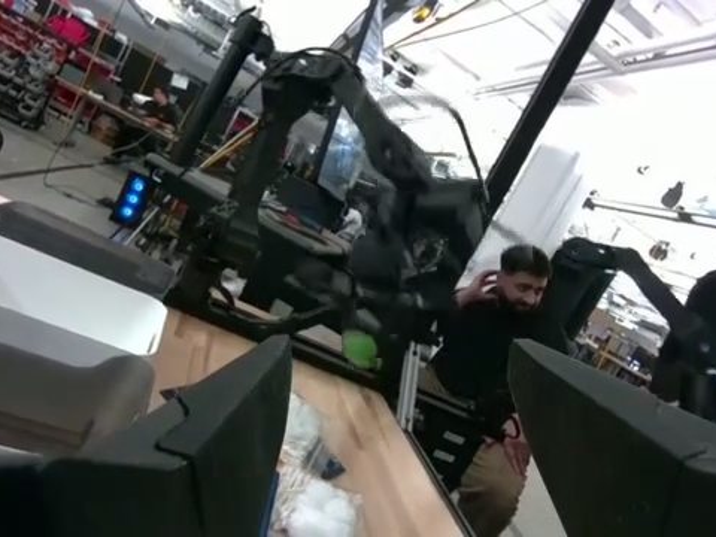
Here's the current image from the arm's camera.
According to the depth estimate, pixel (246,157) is 2 feet from the camera.
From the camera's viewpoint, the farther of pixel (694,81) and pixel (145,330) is pixel (694,81).
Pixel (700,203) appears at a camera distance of 12 feet.
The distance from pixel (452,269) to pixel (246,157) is 1 foot.
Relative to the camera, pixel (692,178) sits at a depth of 12 feet.
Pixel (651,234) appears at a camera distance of 12 feet.
